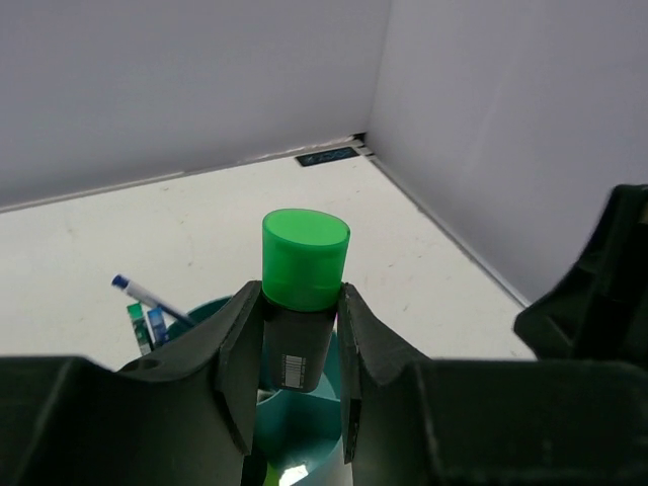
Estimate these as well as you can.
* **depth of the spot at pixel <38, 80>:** 46.4 centimeters.
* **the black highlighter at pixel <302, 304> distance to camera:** 12.8 centimeters.
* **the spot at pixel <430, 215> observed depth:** 59.3 centimeters.
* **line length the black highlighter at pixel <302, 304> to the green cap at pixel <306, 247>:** 2.1 centimeters.
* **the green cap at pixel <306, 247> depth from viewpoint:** 11.7 centimeters.
